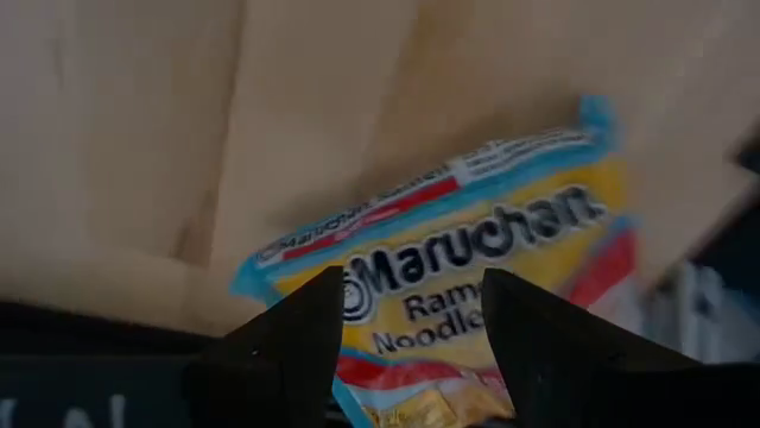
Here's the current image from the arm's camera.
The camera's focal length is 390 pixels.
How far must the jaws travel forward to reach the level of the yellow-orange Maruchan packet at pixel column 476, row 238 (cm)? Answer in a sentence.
Along the tool axis, the yellow-orange Maruchan packet at pixel column 476, row 238 sits beyond the tool tip by 2.8 cm.
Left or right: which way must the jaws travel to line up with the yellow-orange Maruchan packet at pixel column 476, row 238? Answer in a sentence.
Horizontally, the yellow-orange Maruchan packet at pixel column 476, row 238 is offset from the gripper to the right.
